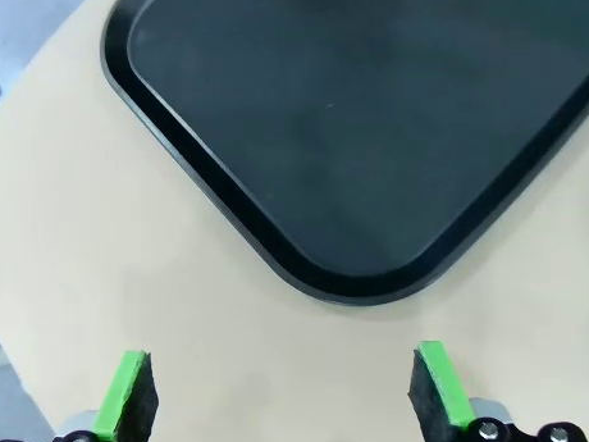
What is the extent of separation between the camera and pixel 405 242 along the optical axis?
22.7 cm

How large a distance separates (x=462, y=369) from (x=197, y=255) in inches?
6.05

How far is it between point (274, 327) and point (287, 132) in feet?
0.34

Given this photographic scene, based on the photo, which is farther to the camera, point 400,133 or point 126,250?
point 126,250

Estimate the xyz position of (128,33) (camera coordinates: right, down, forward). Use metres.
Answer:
(-0.111, -0.126, 0.281)

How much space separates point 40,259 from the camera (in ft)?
0.91

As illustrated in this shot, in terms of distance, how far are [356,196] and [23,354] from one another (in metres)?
0.24

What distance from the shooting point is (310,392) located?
0.751 ft

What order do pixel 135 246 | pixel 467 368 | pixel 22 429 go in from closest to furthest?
pixel 467 368, pixel 135 246, pixel 22 429

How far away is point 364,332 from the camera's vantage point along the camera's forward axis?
0.23 meters

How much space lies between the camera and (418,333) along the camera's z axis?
0.22 meters

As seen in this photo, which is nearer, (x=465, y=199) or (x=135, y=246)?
(x=465, y=199)

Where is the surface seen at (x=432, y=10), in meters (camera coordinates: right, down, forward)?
(0.079, -0.121, 0.240)

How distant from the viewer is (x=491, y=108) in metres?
0.23

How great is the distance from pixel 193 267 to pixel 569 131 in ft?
0.70

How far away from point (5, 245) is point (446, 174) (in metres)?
0.29

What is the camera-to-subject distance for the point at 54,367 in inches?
10.38

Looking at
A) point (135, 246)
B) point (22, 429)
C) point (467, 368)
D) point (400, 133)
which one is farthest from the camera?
point (22, 429)

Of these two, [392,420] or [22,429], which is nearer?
[392,420]

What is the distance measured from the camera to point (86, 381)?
0.26 metres

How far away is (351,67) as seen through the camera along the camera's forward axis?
0.25m

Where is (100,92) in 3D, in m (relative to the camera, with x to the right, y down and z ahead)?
(-0.129, -0.086, 0.283)

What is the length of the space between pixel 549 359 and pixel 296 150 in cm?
17.4
